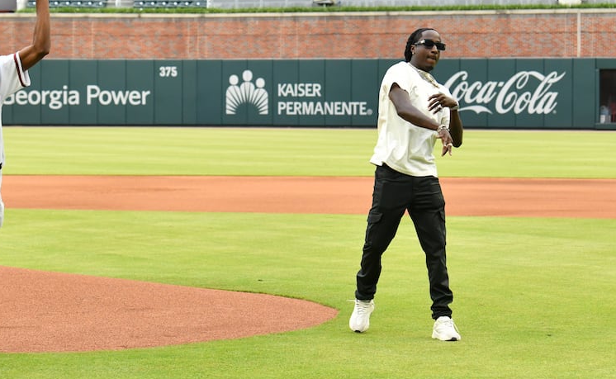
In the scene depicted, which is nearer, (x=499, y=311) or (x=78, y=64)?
(x=499, y=311)

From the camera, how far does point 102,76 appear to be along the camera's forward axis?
52297 mm

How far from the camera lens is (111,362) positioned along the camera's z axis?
31.8 ft

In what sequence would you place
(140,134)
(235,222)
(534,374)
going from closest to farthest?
(534,374), (235,222), (140,134)

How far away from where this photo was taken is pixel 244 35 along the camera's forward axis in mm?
52679

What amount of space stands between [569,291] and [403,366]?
162 inches

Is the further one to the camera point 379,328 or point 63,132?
point 63,132

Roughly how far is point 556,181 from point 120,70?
27.5 metres

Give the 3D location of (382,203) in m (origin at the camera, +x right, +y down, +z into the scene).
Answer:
(0.55, 0.10, 10.66)

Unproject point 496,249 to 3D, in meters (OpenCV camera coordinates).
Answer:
(2.18, 0.69, 16.79)

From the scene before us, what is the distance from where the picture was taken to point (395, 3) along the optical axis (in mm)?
52970

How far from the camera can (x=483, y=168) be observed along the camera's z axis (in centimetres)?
3133

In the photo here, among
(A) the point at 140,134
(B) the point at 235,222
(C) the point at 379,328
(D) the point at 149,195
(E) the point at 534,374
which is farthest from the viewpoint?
(A) the point at 140,134

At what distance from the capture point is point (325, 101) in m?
51.5

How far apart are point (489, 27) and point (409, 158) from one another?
1602 inches

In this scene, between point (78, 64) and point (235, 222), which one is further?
point (78, 64)

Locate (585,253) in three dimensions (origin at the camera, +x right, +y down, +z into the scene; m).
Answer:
(3.13, 0.71, 16.39)

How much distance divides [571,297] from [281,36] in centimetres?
4025

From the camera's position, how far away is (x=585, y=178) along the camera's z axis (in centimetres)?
2835

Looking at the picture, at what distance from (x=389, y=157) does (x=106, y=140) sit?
109 ft

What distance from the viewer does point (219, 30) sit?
52.9 metres

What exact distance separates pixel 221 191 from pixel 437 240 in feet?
49.4

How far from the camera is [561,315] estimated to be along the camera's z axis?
1181 cm
